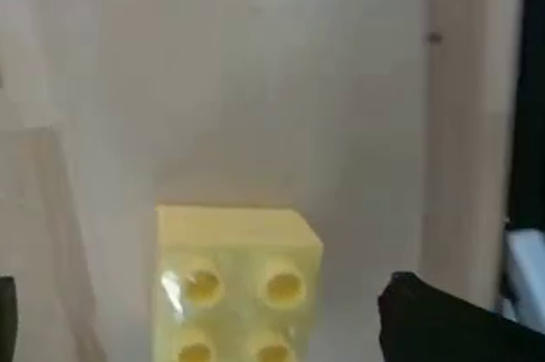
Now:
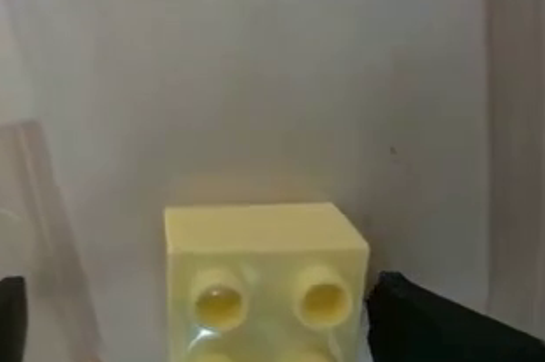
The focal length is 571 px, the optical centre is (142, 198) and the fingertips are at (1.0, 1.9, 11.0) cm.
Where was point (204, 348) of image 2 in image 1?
[185, 322]
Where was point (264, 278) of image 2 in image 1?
[237, 267]
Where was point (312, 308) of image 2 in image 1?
[274, 293]
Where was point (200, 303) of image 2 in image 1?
[184, 285]
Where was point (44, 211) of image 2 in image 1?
[56, 203]
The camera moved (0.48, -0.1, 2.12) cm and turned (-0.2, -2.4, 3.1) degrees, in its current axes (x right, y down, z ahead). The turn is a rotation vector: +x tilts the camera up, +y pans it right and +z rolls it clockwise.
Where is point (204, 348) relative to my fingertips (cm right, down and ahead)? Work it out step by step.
Same point in image 1: (185, 322)
Lens distortion: small
Without the rotation = (185, 322) rotated by (0.2, 2.4, -3.1) degrees = (216, 317)
Parallax in y = 317 - 348 = -31 px
Pixels from centre = 317 - 198 = 119 px
Depth = (focal length * move down - pixels from centre * move ahead) / parallax = (571 * (-0.1) - 119 * 2.12) / (-31) = (-57.1 - 252.28) / (-31) = -309.38 / (-31) = 10.0 cm
Right of the camera = (x - centre x) * depth / focal length = (204 - 142) * 10.0 / 571 = 1.1 cm
Down from the camera = (y - centre y) * depth / focal length = (348 - 198) * 10.0 / 571 = 2.6 cm
Offset = (right, down, depth) - fingertips = (1.1, 2.6, 10.0) - (1.0, 1.9, 11.0) = (0.1, 0.7, -1.0) cm
Between the fingers? yes
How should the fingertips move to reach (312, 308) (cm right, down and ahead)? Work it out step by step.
Same point in image 1: (274, 293)
Lens distortion: small
Without the rotation = (274, 293) rotated by (0.2, 2.4, -3.1) degrees = (304, 284)
Parallax in y = 284 - 308 = -24 px
Pixels from centre = 284 - 198 = 86 px
Depth = (focal length * move down - pixels from centre * move ahead) / parallax = (571 * (-0.1) - 86 * 2.12) / (-24) = (-57.1 - 182.32) / (-24) = -239.42 / (-24) = 10.0 cm
Right of the camera = (x - centre x) * depth / focal length = (312 - 142) * 10.0 / 571 = 3.0 cm
Down from the camera = (y - centre y) * depth / focal length = (308 - 198) * 10.0 / 571 = 1.9 cm
Offset = (right, down, depth) - fingertips = (3.0, 1.9, 10.0) - (1.0, 1.9, 11.0) = (2.0, 0.0, -1.0) cm
Between the fingers? yes
